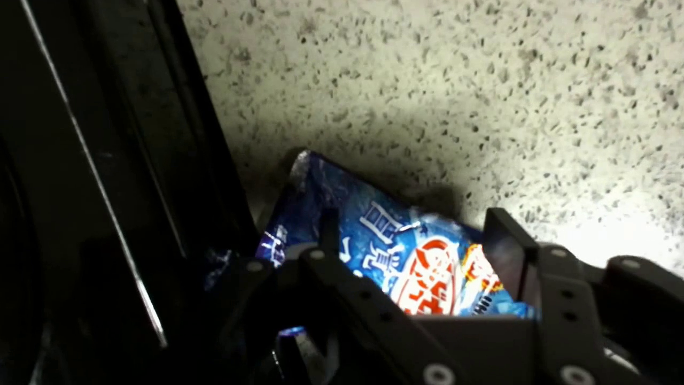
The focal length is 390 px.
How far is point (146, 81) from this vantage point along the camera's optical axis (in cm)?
13.3

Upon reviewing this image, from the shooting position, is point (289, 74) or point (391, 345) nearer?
point (391, 345)

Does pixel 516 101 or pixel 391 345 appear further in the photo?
pixel 516 101

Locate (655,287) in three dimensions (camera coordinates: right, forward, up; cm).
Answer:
(8.4, 10.5, -2.5)

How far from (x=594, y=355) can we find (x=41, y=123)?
0.529 feet

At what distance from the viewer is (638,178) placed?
0.577ft

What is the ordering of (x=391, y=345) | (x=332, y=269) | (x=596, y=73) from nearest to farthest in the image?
1. (x=391, y=345)
2. (x=332, y=269)
3. (x=596, y=73)

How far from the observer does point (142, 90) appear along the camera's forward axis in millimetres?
129

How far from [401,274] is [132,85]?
0.124 m

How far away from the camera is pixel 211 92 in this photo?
6.86 inches

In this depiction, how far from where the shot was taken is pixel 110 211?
123 millimetres

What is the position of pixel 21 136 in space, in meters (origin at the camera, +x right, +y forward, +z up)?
(-0.104, 0.127, 0.018)

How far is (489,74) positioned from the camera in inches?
6.70

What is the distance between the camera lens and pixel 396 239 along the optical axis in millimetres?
174

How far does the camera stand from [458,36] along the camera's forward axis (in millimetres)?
168

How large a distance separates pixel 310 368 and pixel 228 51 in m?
0.155

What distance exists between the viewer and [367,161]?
17.8cm

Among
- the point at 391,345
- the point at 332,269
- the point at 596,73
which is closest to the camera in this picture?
the point at 391,345

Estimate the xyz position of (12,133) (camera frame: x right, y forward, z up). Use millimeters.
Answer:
(-107, 127, 19)

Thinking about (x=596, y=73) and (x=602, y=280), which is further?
(x=596, y=73)

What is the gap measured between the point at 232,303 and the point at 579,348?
7.7 centimetres

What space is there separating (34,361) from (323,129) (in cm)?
14.0

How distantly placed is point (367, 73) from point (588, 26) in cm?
9.5
